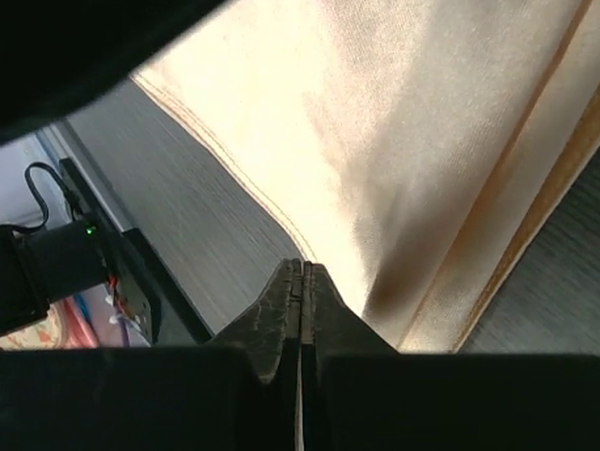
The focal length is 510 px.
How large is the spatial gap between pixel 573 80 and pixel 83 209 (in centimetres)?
45.7

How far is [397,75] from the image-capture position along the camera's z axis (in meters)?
0.135

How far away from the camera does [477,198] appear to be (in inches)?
5.08

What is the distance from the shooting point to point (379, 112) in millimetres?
144

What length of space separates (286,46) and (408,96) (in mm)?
53

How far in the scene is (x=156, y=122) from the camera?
0.960ft

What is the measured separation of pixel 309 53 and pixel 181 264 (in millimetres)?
219

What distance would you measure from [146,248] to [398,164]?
293 mm

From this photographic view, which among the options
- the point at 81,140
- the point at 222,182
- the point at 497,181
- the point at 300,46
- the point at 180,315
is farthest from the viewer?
the point at 81,140

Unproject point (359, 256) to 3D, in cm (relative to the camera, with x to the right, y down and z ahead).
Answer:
(2.0, 1.0, 17.6)

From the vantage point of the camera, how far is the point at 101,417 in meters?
0.033

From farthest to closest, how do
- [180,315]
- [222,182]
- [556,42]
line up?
[180,315]
[222,182]
[556,42]

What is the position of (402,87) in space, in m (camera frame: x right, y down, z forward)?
(0.027, -0.037, 0.135)

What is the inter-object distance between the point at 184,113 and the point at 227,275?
91 mm

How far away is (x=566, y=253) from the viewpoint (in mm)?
115

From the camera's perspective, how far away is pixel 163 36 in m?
0.061

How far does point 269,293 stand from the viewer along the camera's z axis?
0.113 metres

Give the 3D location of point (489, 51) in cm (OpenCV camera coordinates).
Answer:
(4.3, -3.9, 11.3)

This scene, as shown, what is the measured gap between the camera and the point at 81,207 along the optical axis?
482mm

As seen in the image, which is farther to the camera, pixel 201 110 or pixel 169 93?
pixel 169 93

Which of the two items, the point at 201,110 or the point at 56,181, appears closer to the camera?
the point at 201,110

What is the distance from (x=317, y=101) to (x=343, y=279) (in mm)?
66

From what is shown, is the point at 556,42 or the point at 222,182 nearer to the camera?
the point at 556,42
